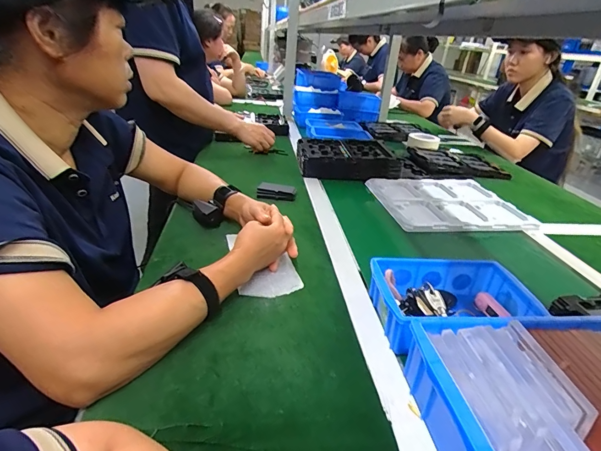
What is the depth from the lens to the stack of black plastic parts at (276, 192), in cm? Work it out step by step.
Edges: (256, 189), (296, 194)
True span across the line of sight ≈ 9.3 cm
Apparent span = √((296 − 256)² + (194 − 189)²) = 40 px
Focal length ≈ 370 px
Depth = focal length × true span ÷ apparent span = 370 × 9.3 ÷ 40 = 86.0 cm
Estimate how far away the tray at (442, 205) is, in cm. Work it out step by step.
Edges: (366, 182), (540, 224)
True span across the line of sight ≈ 43.8 cm
Apparent span = √((540 − 366)² + (224 − 182)²) = 179 px
Depth = focal length × true span ÷ apparent span = 370 × 43.8 ÷ 179 = 90.5 cm
